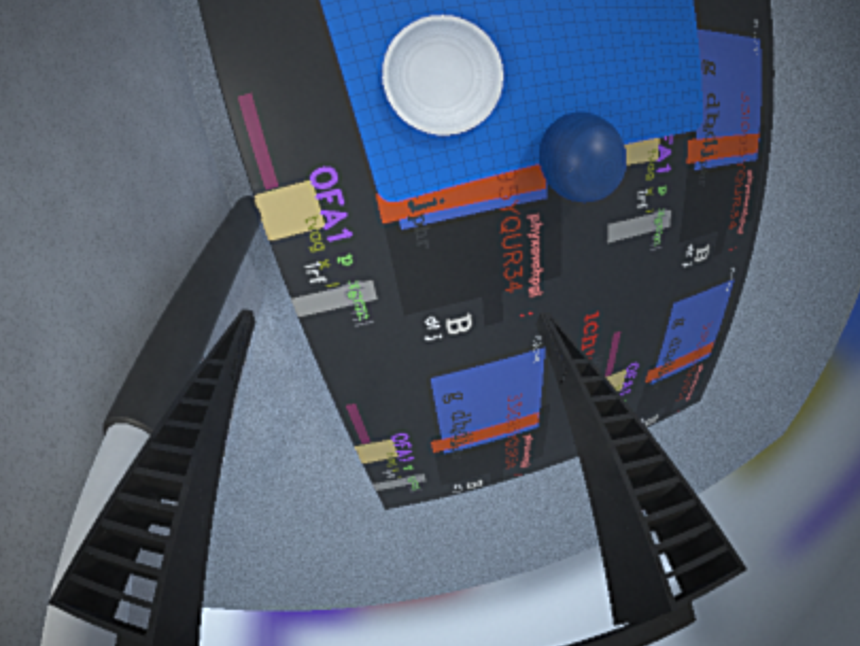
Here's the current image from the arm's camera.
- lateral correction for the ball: right
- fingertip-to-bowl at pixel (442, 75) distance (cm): 20
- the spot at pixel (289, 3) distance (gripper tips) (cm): 23
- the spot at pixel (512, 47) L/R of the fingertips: right
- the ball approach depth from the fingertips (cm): 14
